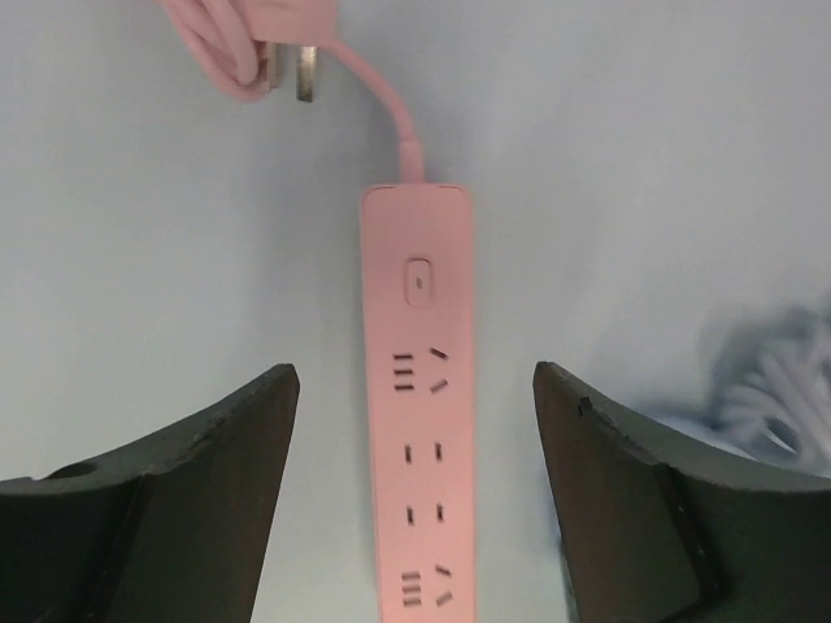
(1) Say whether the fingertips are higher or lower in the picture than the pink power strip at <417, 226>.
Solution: lower
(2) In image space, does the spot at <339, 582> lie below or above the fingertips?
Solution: below
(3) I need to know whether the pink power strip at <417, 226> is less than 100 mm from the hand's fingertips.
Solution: yes
